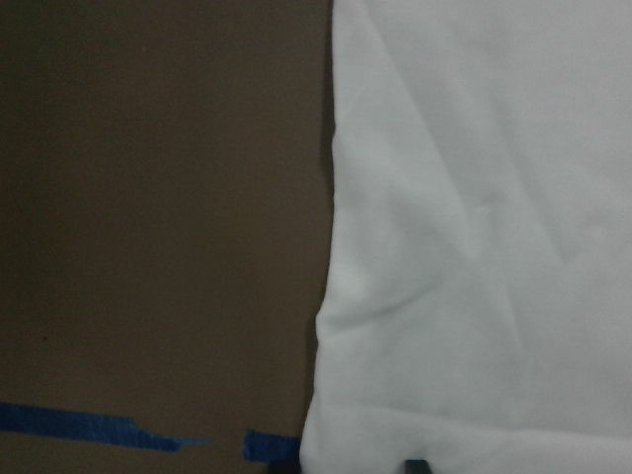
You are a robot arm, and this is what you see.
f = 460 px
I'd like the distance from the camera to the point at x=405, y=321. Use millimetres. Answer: About 143 mm
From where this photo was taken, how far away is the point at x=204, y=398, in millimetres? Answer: About 150 mm
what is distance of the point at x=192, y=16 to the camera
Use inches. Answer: About 5.4 in
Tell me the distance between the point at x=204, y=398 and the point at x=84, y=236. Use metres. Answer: About 0.065 m
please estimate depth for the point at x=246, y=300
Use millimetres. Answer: About 146 mm
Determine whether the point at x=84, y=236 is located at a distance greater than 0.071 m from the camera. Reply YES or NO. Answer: YES
